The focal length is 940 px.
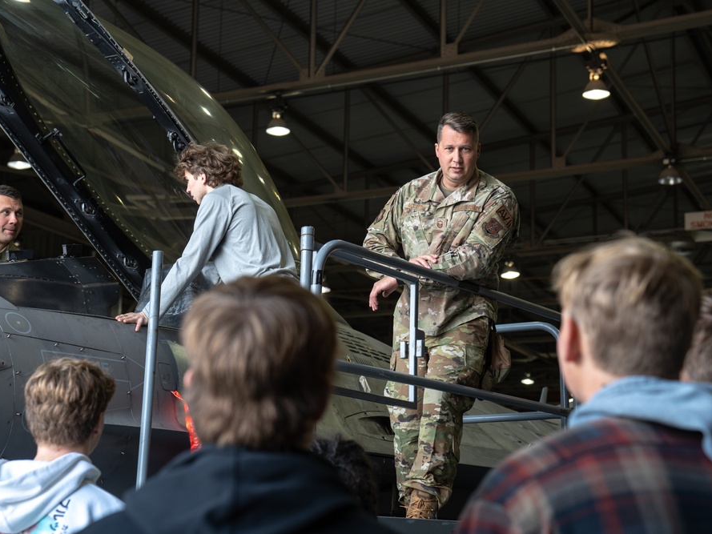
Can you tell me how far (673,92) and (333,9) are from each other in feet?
22.6

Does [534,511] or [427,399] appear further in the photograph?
[427,399]

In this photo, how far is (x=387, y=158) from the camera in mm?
23002

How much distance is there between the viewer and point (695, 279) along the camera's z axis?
1809 mm

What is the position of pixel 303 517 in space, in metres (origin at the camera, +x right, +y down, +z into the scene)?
(-0.09, 0.42, 1.55)

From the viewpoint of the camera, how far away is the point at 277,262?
4.64 meters

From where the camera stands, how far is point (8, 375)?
437 cm

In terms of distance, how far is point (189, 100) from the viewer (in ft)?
21.0

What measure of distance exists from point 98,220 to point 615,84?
12.4 m

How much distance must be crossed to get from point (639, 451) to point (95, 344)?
12.4ft

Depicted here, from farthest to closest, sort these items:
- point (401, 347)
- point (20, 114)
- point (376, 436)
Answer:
point (376, 436) → point (20, 114) → point (401, 347)

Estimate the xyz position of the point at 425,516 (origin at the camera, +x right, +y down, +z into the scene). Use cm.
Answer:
(35, 124, 467)

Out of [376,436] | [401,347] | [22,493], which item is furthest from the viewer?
[376,436]

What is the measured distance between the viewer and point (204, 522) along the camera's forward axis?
5.00 ft

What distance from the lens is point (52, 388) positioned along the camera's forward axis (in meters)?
2.64

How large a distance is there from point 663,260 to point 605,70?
13895 mm

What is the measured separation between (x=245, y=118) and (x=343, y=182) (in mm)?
2793

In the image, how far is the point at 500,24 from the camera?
17865 mm

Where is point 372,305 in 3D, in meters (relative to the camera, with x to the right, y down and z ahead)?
(0.08, 0.20, 4.94)

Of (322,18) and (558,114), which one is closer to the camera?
(322,18)

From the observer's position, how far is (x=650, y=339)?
5.65 feet

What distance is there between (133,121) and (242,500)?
4.69 meters

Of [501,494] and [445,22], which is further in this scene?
[445,22]
